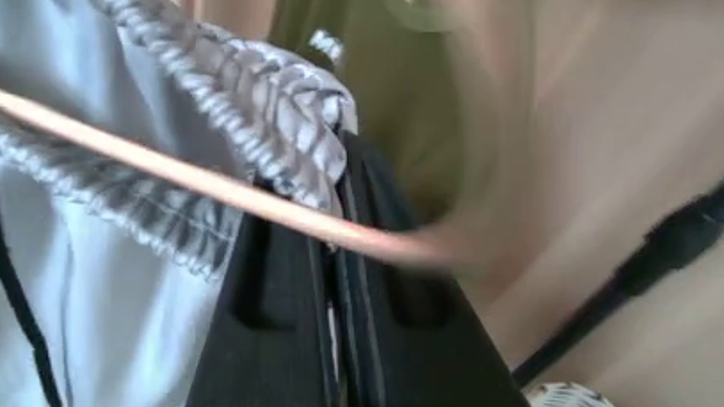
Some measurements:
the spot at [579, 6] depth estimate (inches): 24.4
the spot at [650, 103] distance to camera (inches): 26.7
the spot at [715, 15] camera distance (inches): 23.2
